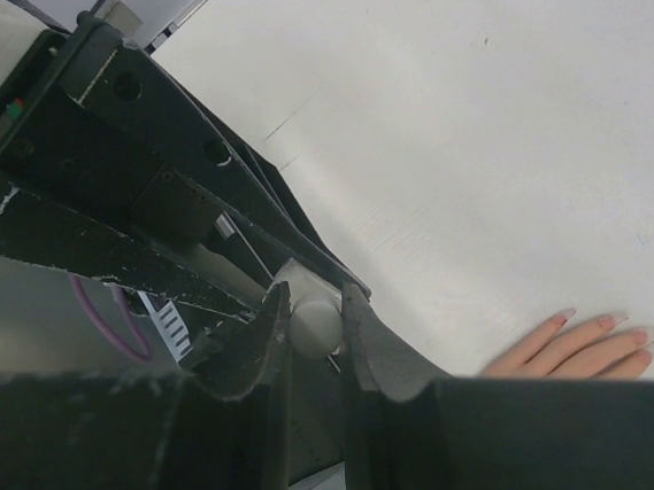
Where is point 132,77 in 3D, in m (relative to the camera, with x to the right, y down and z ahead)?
(-0.053, -0.046, 0.120)

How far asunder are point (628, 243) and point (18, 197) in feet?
1.331

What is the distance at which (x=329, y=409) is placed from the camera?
399 millimetres

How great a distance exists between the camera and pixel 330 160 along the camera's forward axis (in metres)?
0.453

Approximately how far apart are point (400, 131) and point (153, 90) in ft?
1.122

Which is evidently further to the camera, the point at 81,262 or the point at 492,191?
the point at 492,191

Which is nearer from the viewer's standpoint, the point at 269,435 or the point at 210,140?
the point at 269,435

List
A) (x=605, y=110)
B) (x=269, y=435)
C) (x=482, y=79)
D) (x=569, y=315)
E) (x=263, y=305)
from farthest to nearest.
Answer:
(x=482, y=79) > (x=605, y=110) > (x=569, y=315) > (x=263, y=305) > (x=269, y=435)

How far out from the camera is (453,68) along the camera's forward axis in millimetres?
434

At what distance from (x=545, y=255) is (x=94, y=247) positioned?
0.350 metres

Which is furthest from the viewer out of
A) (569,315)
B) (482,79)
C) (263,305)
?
(482,79)

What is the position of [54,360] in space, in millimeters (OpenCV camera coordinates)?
(-306, 130, 498)

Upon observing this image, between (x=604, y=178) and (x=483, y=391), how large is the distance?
1.353 feet

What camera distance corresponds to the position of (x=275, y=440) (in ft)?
0.236

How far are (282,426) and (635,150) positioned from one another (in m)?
0.409

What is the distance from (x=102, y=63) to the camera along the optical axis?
4.53 inches

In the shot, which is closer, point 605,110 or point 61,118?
point 61,118

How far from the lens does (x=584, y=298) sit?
362 mm

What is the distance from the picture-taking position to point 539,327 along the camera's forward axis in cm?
36.1

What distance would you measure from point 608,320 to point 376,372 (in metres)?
0.344

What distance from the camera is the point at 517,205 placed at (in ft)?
1.283

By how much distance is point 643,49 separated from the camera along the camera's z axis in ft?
1.268

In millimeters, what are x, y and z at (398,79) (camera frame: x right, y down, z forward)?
(72, -166, 449)
